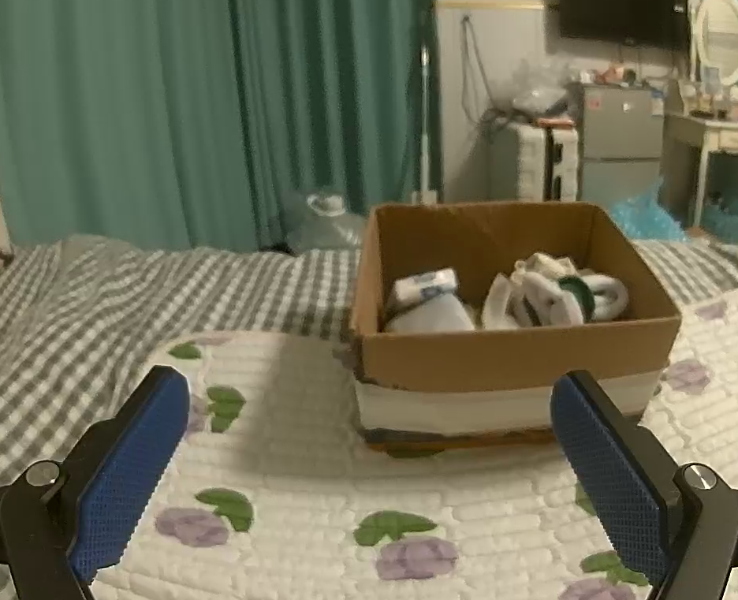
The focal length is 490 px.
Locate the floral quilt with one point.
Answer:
[339,563]

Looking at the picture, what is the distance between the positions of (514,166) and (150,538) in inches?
69.20

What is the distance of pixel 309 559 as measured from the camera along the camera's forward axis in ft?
0.75

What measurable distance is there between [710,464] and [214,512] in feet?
1.01

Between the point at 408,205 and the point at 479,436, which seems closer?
the point at 479,436

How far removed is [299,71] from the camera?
1.91 meters

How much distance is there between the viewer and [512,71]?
1853 millimetres

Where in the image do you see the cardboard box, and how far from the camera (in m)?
(516, 342), 0.251 m

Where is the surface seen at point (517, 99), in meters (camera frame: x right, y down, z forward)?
(0.582, -0.761, 1.707)

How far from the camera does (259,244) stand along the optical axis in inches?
83.66

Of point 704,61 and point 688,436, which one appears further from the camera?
point 704,61

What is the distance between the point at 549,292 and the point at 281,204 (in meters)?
1.91

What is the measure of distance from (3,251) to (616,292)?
739 mm

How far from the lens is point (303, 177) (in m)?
2.10

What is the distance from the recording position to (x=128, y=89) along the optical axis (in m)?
1.05

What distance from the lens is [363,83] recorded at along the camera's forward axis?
1928mm

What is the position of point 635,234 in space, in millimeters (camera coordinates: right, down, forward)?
(887, -194, 1433)

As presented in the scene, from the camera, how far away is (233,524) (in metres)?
0.24

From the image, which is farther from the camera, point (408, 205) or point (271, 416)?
point (408, 205)
